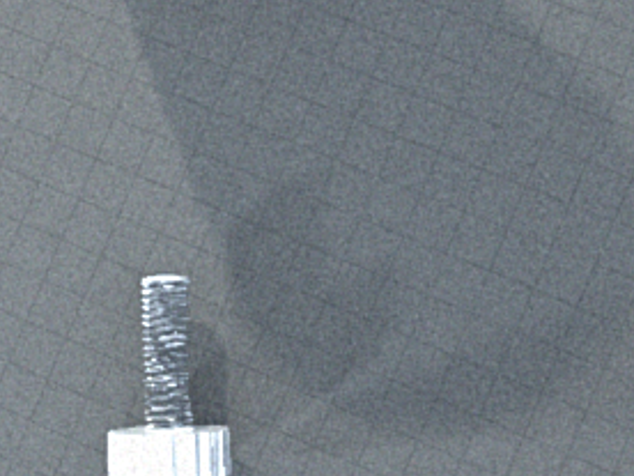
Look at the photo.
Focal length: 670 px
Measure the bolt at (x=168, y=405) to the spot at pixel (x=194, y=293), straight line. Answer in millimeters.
28 millimeters
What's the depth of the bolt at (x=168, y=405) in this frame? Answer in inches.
4.9 inches
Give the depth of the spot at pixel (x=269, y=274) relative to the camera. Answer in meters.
0.147 meters
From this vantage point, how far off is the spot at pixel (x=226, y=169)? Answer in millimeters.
150 millimeters
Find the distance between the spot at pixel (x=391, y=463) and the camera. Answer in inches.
5.6 inches
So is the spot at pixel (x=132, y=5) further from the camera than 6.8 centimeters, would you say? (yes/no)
Yes
